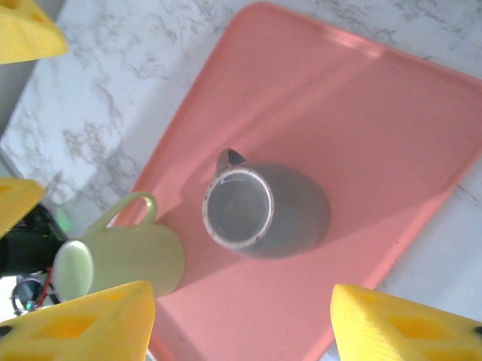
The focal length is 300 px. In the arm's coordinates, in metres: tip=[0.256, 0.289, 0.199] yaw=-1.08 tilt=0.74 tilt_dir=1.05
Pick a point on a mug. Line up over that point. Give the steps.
Mug: at (265, 210)
Going straight down, the gripper lands at: (338, 258)
Gap right in the picture ~ -0.025 m
Gap up in the picture ~ 0.035 m
Picture right, in the arm's axes = (cos(yaw), sin(yaw)) = (cos(-1.08), sin(-1.08)) = (0.471, -0.882)
Picture up, in the arm's axes = (-sin(yaw), cos(yaw)) = (0.882, 0.471)
Move = gap right * picture right + gap up * picture up = -0.025 * (0.471, -0.882) + 0.035 * (0.882, 0.471) = (0.019, 0.039) m
Goal = tip + move = (0.256, 0.289) + (0.019, 0.039) = (0.275, 0.328) m
Length of the move = sqrt(0.019**2 + 0.039**2) = 0.043 m
Lined up before the move (within 0.02 m)? 0.043 >= 0.02, so no
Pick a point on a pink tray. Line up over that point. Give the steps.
Pink tray: at (297, 92)
Going straight down, the gripper lands at: (338, 258)
Gap right in the picture ~ -0.028 m
Gap up in the picture ~ 0.159 m
Picture right, in the arm's axes = (cos(yaw), sin(yaw)) = (cos(-1.08), sin(-1.08)) = (0.471, -0.882)
Picture up, in the arm's axes = (-sin(yaw), cos(yaw)) = (0.882, 0.471)
Move = gap right * picture right + gap up * picture up = -0.028 * (0.471, -0.882) + 0.159 * (0.882, 0.471) = (0.127, 0.100) m
Goal = tip + move = (0.256, 0.289) + (0.127, 0.100) = (0.383, 0.389) m
Length of the move = sqrt(0.127**2 + 0.100**2) = 0.162 m
Lined up before the move (within 0.02 m)? 0.162 >= 0.02, so no
